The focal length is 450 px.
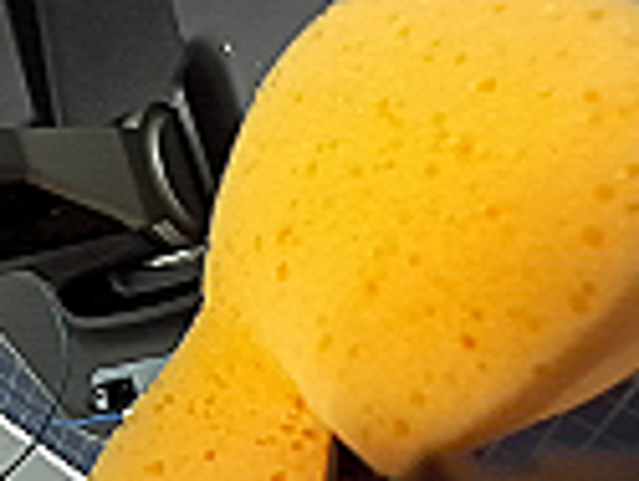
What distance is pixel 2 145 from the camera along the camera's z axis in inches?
9.39

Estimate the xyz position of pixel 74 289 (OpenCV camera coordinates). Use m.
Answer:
(-0.248, 0.049, 0.435)

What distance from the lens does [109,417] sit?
444 millimetres

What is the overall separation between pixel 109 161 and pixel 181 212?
0.064 meters

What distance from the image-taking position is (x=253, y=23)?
384mm

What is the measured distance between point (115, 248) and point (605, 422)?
70.9 centimetres

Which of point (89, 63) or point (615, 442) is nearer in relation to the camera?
point (89, 63)

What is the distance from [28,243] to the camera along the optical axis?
250 mm

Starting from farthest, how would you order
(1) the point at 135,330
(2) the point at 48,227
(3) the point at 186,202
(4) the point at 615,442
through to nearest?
(4) the point at 615,442 > (1) the point at 135,330 > (3) the point at 186,202 > (2) the point at 48,227

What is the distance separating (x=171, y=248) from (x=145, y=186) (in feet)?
0.196

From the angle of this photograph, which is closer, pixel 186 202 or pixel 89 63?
pixel 186 202

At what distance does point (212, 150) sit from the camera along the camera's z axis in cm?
37.2

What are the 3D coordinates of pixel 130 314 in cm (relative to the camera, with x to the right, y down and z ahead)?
(-17.7, 6.9, 40.7)

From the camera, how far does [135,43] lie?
44.4cm

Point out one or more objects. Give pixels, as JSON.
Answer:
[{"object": "sponge", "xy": [452, 222]}]

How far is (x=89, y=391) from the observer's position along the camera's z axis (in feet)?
1.510

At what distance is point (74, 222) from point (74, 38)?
0.987 feet

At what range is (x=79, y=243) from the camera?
0.921 ft
